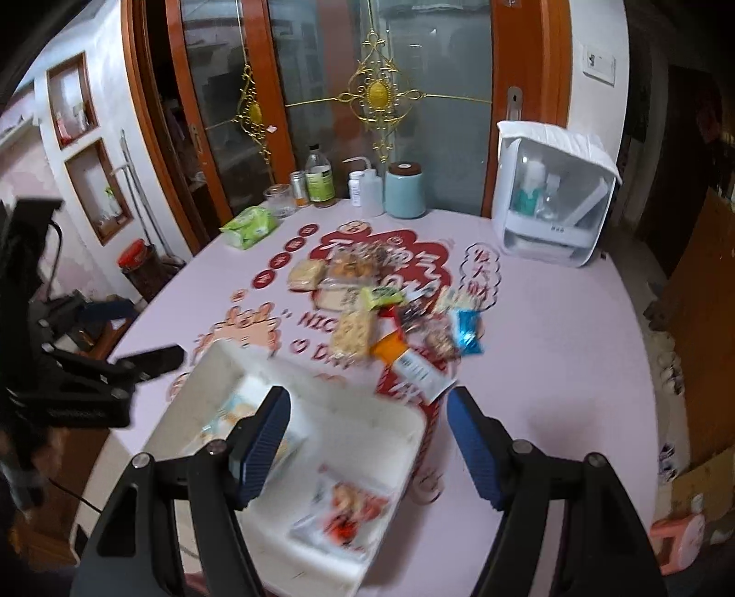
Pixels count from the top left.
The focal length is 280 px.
What's the camera depth reading for the spot at column 346, row 428 (meters)? Roughly is fine. From where the picture was taken, the spot at column 346, row 428 is about 0.36 metres away.
The red-printed snack packet located at column 344, row 509 is it farther from camera than the spot at column 445, row 114? no
the camera and the spot at column 464, row 378 less than 0.8 metres apart? yes
From where this photo was taken, how far away is the spot at column 426, row 215 (meters)? Roughly is fine. From the lens, the spot at column 426, row 215 is about 0.72 metres away.
